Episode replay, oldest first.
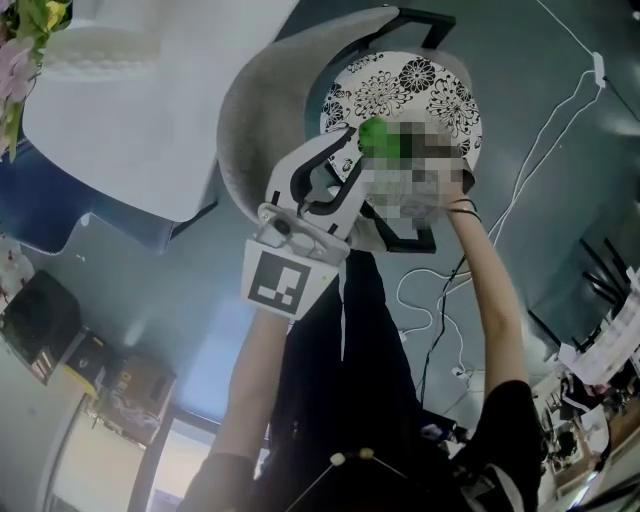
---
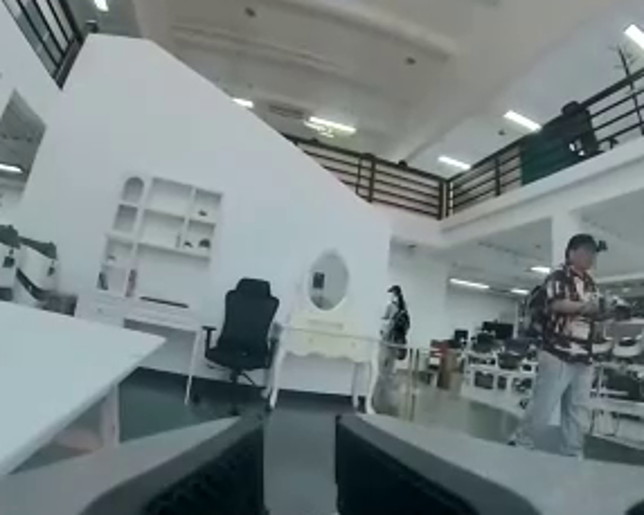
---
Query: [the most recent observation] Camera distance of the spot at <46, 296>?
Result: Estimated at 2.25 m.
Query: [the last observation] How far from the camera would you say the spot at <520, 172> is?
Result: Around 4.24 m.
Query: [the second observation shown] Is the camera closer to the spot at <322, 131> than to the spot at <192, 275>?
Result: Nope.
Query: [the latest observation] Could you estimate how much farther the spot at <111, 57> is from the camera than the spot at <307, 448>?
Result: Around 0.94 m, I think.
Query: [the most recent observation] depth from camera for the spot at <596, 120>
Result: 3.46 m or so.
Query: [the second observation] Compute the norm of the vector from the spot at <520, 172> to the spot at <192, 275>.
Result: 4.31 m
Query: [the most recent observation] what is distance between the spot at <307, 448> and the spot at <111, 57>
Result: About 4.16 m.
